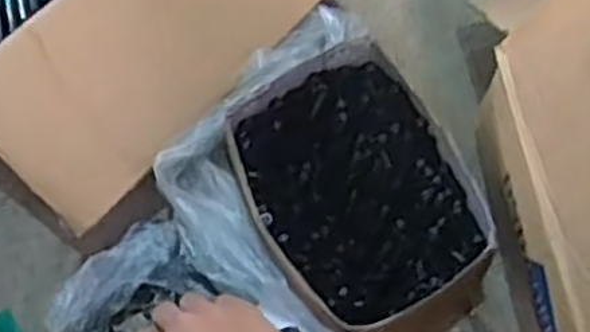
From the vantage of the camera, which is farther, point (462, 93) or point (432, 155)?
point (462, 93)

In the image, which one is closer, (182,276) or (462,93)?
(182,276)

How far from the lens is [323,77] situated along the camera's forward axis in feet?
2.29

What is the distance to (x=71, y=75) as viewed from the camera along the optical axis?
669 mm

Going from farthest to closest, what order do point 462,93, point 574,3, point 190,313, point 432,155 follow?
point 462,93 > point 432,155 > point 190,313 > point 574,3

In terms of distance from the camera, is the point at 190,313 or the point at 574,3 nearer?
the point at 574,3

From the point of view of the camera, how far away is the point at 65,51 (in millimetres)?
665

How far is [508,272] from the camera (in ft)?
2.33

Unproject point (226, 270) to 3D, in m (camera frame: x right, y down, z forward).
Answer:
(-0.049, 0.076, 0.649)

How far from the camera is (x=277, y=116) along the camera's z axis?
27.53 inches

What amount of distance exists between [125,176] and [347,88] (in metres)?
0.18

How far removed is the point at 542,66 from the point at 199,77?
0.852 feet

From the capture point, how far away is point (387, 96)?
0.70 m

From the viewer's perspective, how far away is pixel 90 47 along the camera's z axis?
672 mm

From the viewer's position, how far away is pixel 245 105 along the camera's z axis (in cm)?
67.2

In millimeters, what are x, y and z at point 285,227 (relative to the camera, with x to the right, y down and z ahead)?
(-7, 48, 693)

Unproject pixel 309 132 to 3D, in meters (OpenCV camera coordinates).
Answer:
(0.012, -0.026, 0.701)

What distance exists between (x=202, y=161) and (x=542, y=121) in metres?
0.26

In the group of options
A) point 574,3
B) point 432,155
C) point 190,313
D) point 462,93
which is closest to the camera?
point 574,3

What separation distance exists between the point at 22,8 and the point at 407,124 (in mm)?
301

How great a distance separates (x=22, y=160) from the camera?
2.145 ft

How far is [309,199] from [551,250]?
0.20 metres

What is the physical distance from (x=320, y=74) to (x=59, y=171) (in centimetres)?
20.8
